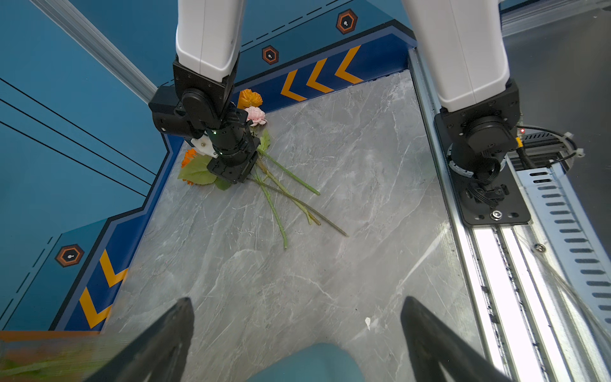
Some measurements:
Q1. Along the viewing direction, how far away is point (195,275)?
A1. about 45.0 centimetres

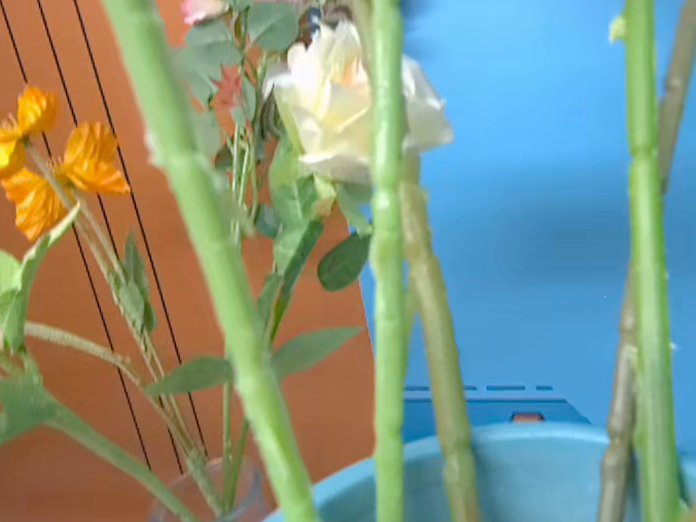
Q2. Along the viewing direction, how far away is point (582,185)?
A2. about 50.3 centimetres

